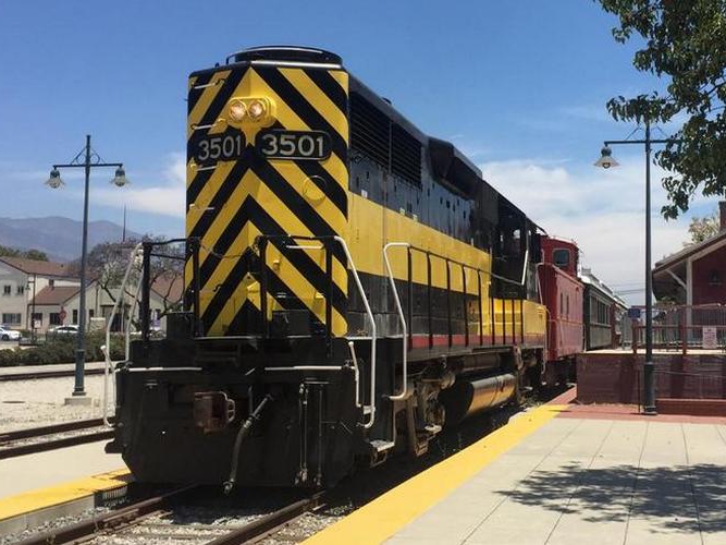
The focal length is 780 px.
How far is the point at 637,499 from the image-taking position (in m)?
7.03

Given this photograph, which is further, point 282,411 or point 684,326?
point 684,326

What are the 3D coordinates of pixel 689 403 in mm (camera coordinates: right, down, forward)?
(6179, 2481, 14663)

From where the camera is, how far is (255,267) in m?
7.51

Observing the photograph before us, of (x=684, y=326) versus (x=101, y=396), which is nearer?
(x=684, y=326)

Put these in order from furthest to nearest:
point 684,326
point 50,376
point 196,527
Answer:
point 50,376
point 684,326
point 196,527

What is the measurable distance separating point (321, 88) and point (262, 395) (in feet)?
10.1

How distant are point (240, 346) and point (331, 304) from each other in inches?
36.0

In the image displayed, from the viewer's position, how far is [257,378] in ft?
22.8

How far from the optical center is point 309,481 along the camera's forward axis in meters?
6.80

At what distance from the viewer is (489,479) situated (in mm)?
7856

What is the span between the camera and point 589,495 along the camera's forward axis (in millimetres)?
7200

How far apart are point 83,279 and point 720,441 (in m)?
15.4

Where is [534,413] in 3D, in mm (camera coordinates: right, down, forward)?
(3232, 2648, 14589)

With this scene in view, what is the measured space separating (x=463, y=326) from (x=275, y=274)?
3.93 meters

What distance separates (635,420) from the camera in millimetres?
13754

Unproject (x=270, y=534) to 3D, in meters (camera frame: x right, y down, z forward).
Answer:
(-0.75, 2.13, 6.32)

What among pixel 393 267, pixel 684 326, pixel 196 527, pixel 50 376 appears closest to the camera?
pixel 196 527

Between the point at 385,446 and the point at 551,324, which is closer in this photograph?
the point at 385,446

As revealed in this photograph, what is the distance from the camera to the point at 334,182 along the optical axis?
7737 mm

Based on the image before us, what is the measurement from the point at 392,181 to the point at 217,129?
2.27 metres

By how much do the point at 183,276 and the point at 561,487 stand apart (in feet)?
14.1

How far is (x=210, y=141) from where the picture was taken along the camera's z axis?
7.93 m
